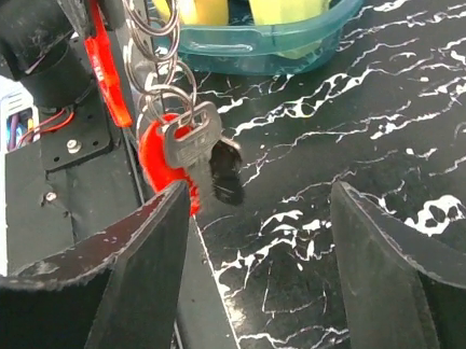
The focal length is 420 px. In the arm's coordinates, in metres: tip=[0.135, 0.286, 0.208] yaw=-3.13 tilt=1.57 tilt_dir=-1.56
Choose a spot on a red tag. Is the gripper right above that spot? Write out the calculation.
Red tag: pixel (160, 175)
Where the gripper would land: (304, 338)
Gap right in the picture ≈ -0.033 m
Gap up in the picture ≈ 0.002 m
Picture right, in the arm's axes = (cos(yaw), sin(yaw)) = (cos(-3.13), sin(-3.13)) = (-1.000, -0.012)
Picture up, in the arm's axes = (-sin(yaw), cos(yaw)) = (0.012, -1.000)
Move = gap right * picture right + gap up * picture up = -0.033 * (-1.000, -0.012) + 0.002 * (0.012, -1.000) = (0.033, -0.002) m
Target = tip + move = (0.135, 0.286) + (0.033, -0.002) = (0.168, 0.284) m
Length of the move = sqrt(0.033^2 + (-0.002)^2) = 0.033 m
Lined up (within 0.02 m)? 0.033 >= 0.02, so no
